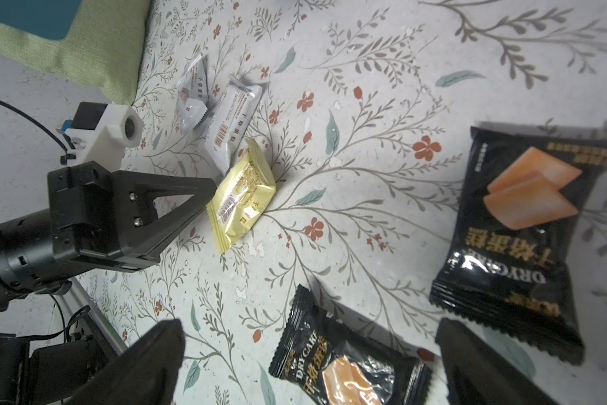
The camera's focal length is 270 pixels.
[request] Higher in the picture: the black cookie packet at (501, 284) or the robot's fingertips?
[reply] The black cookie packet at (501, 284)
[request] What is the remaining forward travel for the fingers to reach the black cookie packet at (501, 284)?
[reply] ~0.022 m
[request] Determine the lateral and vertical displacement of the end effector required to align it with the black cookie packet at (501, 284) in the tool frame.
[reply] Right: 0.079 m, up: 0.001 m
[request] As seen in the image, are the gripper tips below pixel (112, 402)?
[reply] No
